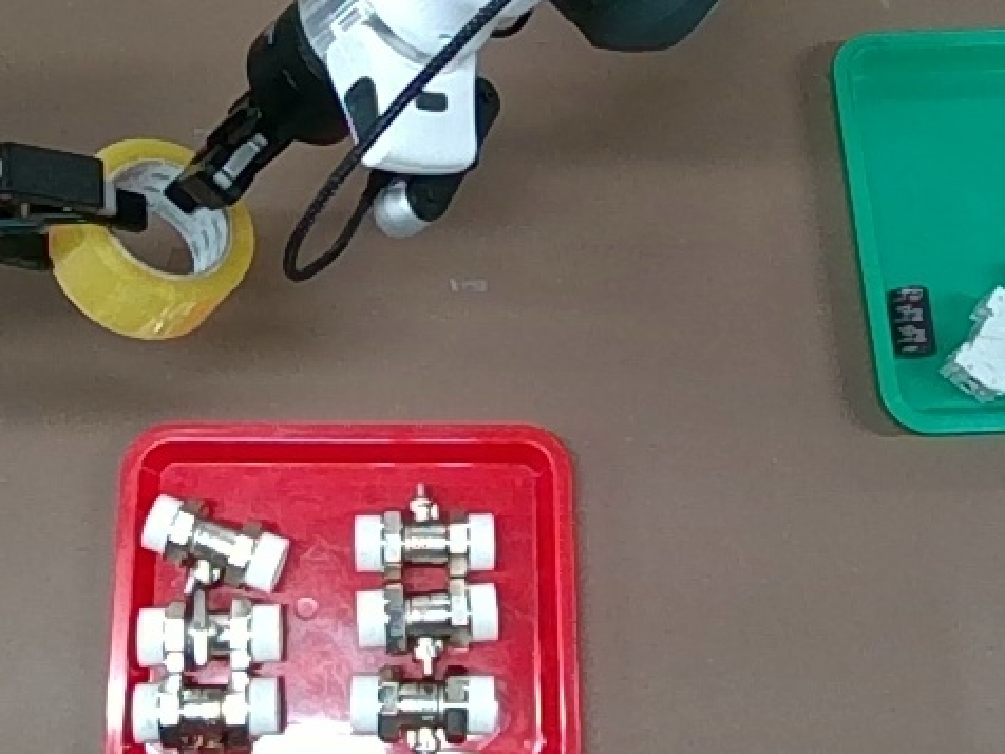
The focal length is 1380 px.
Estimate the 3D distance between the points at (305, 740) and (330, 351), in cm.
28.9
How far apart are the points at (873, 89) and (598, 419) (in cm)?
36.7
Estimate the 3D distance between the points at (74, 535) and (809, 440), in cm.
56.7
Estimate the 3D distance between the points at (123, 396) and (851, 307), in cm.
58.0
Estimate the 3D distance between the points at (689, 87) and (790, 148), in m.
0.098
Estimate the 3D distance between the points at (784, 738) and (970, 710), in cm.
13.6
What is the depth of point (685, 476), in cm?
105.7
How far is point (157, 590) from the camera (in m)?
1.018
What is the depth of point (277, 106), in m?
0.734
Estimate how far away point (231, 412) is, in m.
1.073
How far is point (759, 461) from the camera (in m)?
1.061
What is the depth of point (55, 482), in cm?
105.5
